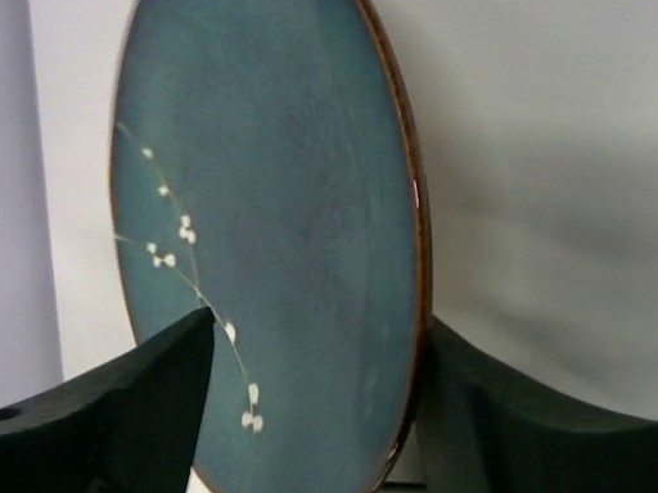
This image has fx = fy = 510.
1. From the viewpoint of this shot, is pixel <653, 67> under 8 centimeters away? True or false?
False
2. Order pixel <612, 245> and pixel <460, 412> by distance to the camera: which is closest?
Pixel <460, 412>
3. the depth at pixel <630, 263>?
Around 13.2 centimeters
